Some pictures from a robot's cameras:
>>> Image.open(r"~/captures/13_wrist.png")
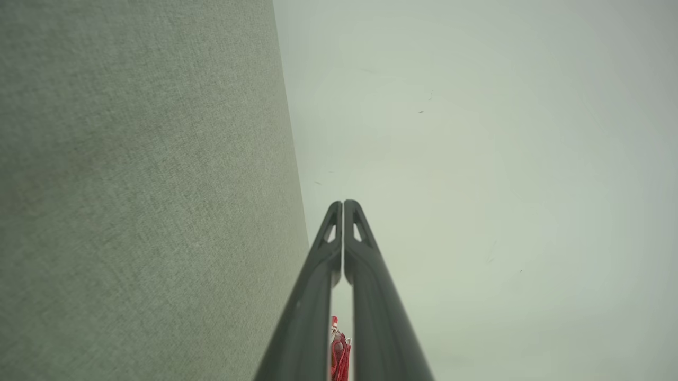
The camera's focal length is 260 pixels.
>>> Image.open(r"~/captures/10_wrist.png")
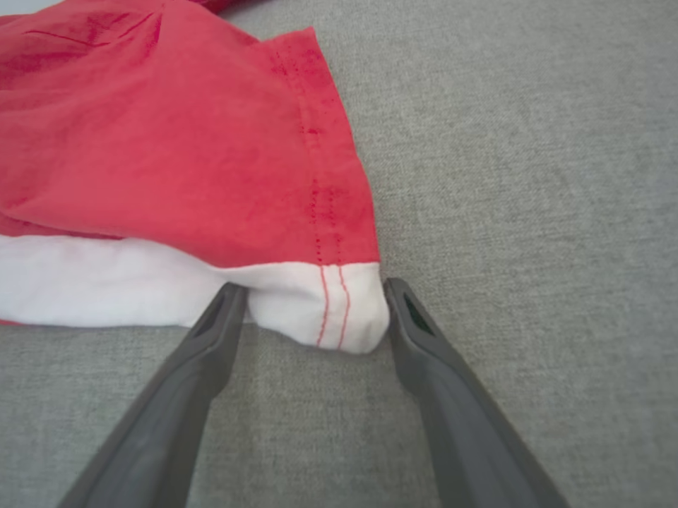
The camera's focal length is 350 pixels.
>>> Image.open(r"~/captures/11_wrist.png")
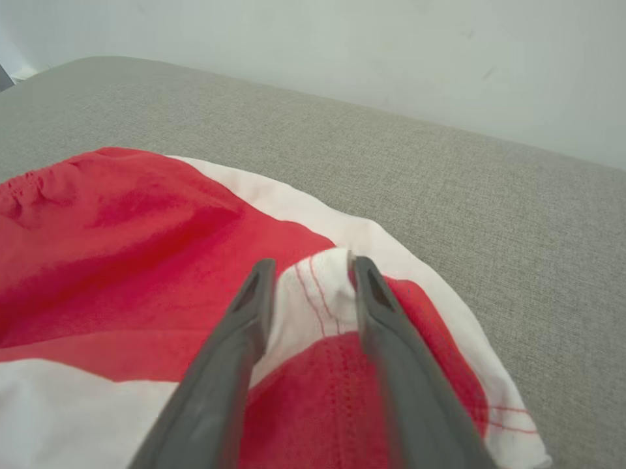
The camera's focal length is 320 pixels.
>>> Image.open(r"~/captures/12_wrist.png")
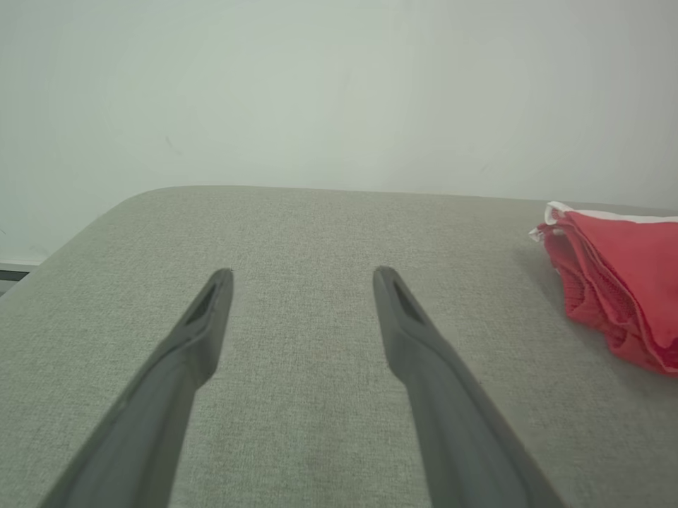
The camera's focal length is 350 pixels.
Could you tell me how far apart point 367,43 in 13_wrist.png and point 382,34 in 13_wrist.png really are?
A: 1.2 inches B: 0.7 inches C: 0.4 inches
A
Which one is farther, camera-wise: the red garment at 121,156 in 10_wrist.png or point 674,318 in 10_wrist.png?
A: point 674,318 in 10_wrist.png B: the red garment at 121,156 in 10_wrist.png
B
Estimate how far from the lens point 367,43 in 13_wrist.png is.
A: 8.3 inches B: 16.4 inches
B
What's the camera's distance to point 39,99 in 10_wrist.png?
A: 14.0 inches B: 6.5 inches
B
